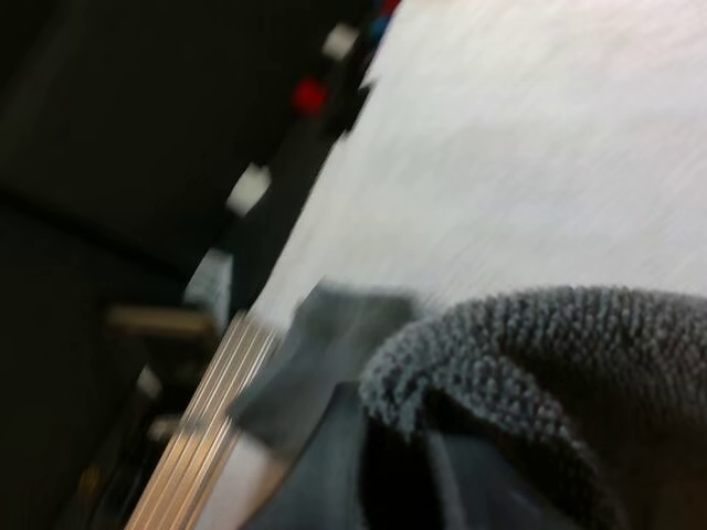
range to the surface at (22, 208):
0.922 meters
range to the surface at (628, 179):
0.473 meters
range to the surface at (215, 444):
0.628 meters
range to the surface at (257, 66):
1.051 meters
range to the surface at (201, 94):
1.013 meters
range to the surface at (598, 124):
0.509 meters
